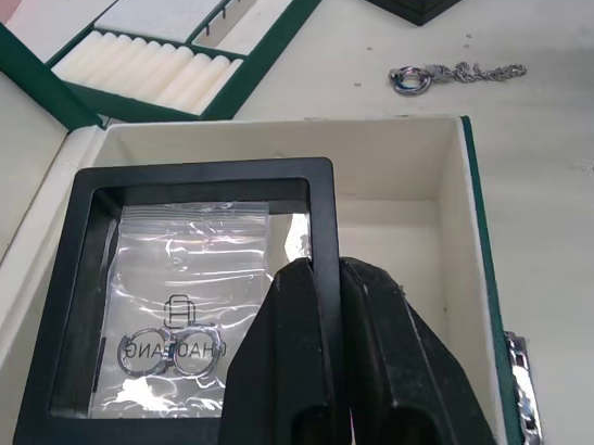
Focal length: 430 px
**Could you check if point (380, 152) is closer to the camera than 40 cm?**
Yes.

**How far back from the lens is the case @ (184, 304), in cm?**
10.5

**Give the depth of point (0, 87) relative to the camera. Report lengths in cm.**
17.8

